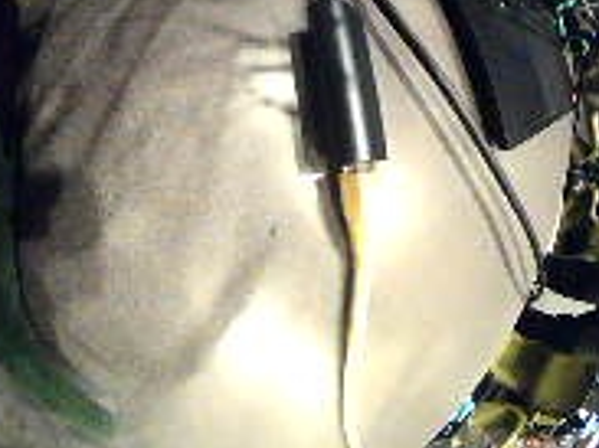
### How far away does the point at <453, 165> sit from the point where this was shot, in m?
Around 0.12 meters.

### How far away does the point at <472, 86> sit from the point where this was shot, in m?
Around 0.12 meters.

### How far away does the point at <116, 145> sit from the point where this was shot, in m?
Around 0.07 meters.

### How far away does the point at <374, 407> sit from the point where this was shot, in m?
Around 0.12 meters.

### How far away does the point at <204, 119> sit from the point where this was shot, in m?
Around 0.07 meters.

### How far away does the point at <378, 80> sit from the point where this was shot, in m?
Around 0.10 meters.

